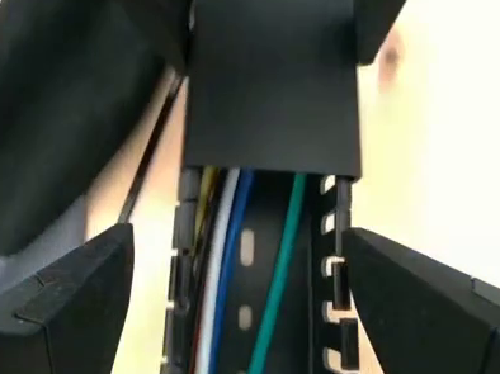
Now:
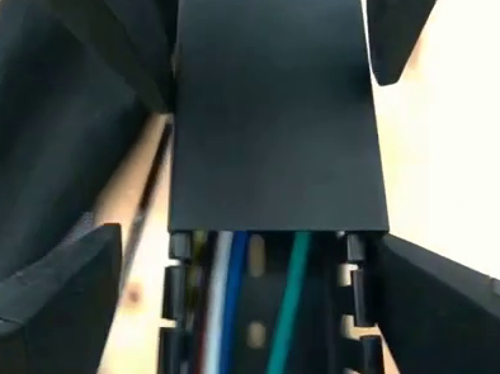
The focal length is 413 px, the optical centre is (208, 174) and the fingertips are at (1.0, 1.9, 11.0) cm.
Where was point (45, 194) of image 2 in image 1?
[44, 175]
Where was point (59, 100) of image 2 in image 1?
[62, 83]
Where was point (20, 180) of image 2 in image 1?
[21, 160]
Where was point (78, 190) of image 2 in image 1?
[77, 171]
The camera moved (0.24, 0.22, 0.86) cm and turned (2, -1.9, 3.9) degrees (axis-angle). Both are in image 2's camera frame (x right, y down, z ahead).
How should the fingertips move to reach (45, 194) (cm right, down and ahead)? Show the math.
In image 1: (44, 175)
Lens distortion: small
Corrected for the turn = (44, 175) rotated by (-2, 1.9, -3.9) degrees = (60, 200)
Parallax in x = 60 - 45 = 15 px
Pixels from centre = 60 - 208 = -148 px
Depth = (focal length * move right - pixels from centre * move ahead) / parallax = (413 * 0.24 - (-148) * 0.86) / 15 = (99.12 - (-127.28)) / 15 = 226.4 / 15 = 15.1 cm
Right of the camera = (x - centre x) * depth / focal length = (45 - 208) * 15.1 / 413 = -6.0 cm
Down from the camera = (y - centre y) * depth / focal length = (194 - 174) * 15.1 / 413 = 0.7 cm
Offset = (right, down, depth) - fingertips = (-6.0, 0.7, 15.1) - (1.0, 1.9, 11.0) = (-7.0, -1.2, 4.1) cm
Would the fingertips close on that exact spot? no
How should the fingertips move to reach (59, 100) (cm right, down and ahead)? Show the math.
In image 1: (62, 83)
Lens distortion: small
Corrected for the turn = (62, 83) rotated by (-2, 1.9, -3.9) degrees = (73, 108)
Parallax in x = 73 - 59 = 14 px
Pixels from centre = 73 - 208 = -135 px
Depth = (focal length * move right - pixels from centre * move ahead) / parallax = (413 * 0.24 - (-135) * 0.86) / 14 = (99.12 - (-116.1)) / 14 = 215.22 / 14 = 15.4 cm
Right of the camera = (x - centre x) * depth / focal length = (59 - 208) * 15.4 / 413 = -5.6 cm
Down from the camera = (y - centre y) * depth / focal length = (100 - 174) * 15.4 / 413 = -2.8 cm
Offset = (right, down, depth) - fingertips = (-5.6, -2.8, 15.4) - (1.0, 1.9, 11.0) = (-6.6, -4.7, 4.4) cm
Would the fingertips close on that exact spot? no
